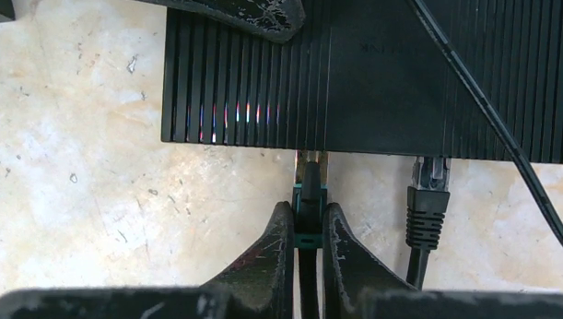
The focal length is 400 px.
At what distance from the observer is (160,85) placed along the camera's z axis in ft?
0.497

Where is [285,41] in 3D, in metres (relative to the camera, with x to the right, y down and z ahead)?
(0.001, -0.037, 0.123)

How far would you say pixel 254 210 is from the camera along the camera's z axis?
0.153 m

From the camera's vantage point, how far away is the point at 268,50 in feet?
0.411

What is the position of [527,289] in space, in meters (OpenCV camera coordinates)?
(0.102, 0.054, 0.154)

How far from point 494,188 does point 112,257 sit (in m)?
0.150

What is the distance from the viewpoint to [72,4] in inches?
5.91

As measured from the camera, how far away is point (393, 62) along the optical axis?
0.122 metres

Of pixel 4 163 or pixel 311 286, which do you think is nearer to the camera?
pixel 311 286

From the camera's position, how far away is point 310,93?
0.124 m

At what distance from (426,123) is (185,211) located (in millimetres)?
92

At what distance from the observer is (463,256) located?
0.154 metres

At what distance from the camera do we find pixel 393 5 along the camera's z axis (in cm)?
12.2

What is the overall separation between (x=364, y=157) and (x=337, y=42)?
0.048 m

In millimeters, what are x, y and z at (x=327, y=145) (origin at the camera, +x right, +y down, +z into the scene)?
(15, -5, 126)

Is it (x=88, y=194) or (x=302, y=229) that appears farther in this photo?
(x=88, y=194)

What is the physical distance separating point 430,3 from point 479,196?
0.258ft

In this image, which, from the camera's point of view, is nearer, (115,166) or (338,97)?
(338,97)

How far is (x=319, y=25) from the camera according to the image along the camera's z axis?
0.406 feet

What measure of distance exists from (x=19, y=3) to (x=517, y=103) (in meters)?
0.175
